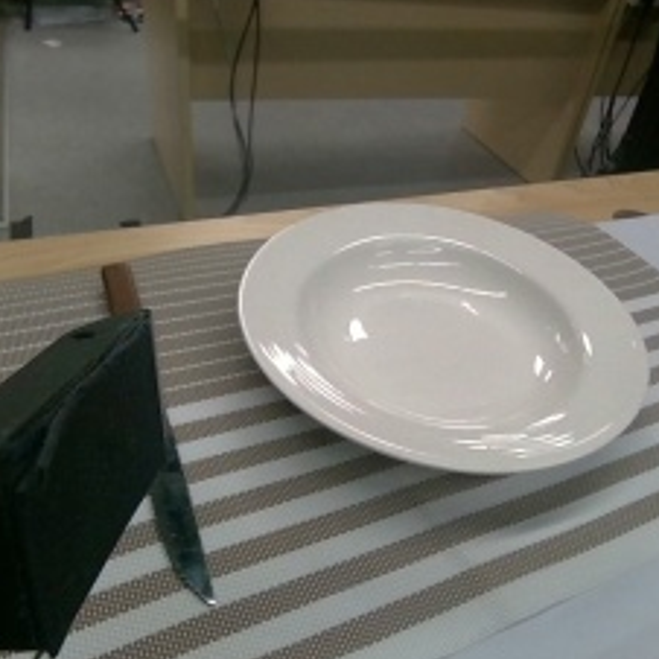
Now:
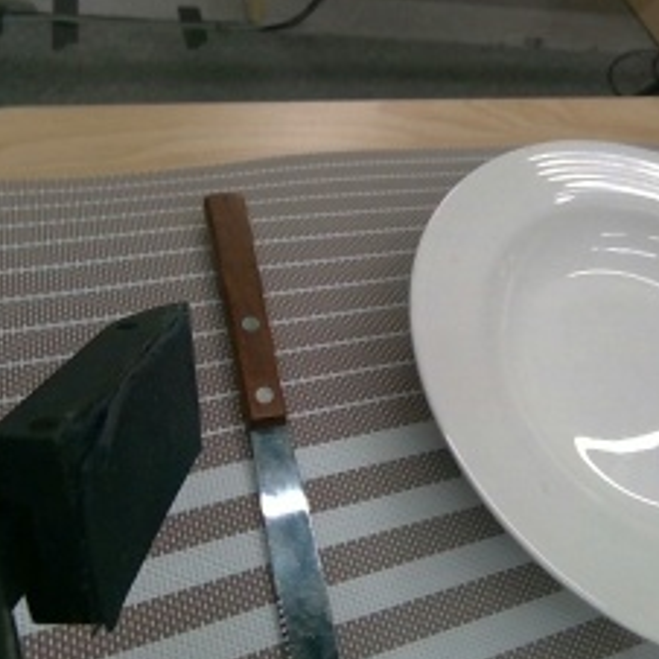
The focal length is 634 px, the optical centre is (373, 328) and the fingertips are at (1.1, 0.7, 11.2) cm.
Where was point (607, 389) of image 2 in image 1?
[411, 355]
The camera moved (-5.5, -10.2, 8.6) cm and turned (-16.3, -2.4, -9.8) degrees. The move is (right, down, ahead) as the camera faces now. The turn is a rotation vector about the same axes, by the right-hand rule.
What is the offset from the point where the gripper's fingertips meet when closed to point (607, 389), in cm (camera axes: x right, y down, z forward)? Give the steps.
Same point in image 1: (411, 355)
Lens distortion: small
Without the rotation = (411, 355) rotated by (16.3, 2.4, 9.8) degrees = (450, 181)
Parallax in y = 181 - 389 = -208 px
Pixels from centre = 181 - 328 = -147 px
Depth = (focal length * move down - pixels from centre * move ahead) / parallax = (634 * (-10.2) - (-147) * 8.6) / (-208) = (-6466.8 - (-1264.2)) / (-208) = -5202.6 / (-208) = 25.0 cm
Right of the camera = (x - centre x) * depth / focal length = (607 - 373) * 25.0 / 634 = 9.2 cm
Down from the camera = (y - centre y) * depth / focal length = (389 - 328) * 25.0 / 634 = 2.4 cm
From the fingertips = (right, down, depth) - fingertips = (9.2, 2.4, 25.0) - (1.1, 0.7, 11.2) = (8.1, 1.7, 13.8) cm
If I closed now, would that point be between the fingertips? no
